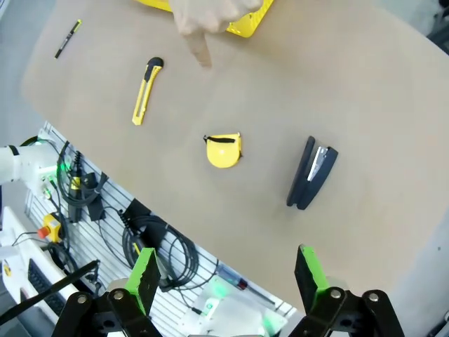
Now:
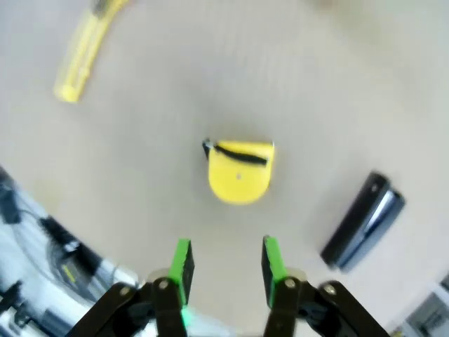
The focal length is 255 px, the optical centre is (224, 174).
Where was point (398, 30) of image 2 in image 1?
[311, 43]
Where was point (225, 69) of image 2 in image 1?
[210, 97]
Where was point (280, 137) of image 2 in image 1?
[244, 127]
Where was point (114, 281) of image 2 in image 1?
[170, 258]
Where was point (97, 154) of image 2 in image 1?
[153, 151]
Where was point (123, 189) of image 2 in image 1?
[167, 168]
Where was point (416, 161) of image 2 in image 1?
[351, 126]
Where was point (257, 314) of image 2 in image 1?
[255, 255]
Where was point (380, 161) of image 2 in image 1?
[316, 131]
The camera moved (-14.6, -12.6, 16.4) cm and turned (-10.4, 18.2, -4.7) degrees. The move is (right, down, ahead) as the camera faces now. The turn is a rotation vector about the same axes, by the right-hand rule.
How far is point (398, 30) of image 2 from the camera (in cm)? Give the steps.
Match in image 1: (311, 43)
Lens distortion: too large to triangulate
Estimated depth ≈ 20.8 cm
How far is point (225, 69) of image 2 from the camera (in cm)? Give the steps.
Match in image 1: (210, 97)
Lens distortion: too large to triangulate
Estimated depth ≈ 22.4 cm
